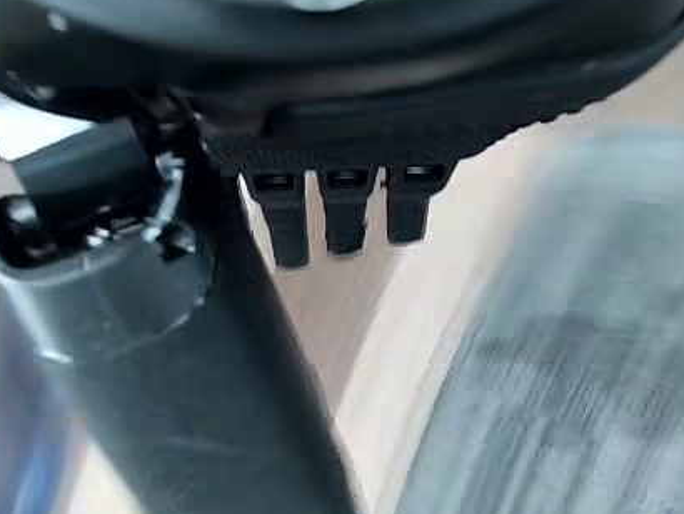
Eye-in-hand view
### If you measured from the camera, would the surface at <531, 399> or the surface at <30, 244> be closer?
the surface at <30, 244>

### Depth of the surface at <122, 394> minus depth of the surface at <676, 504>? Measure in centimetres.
-46.1 centimeters

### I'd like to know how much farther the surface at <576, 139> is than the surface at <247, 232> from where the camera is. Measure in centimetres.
61.5 centimeters

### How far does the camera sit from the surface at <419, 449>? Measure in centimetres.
67.4 centimeters

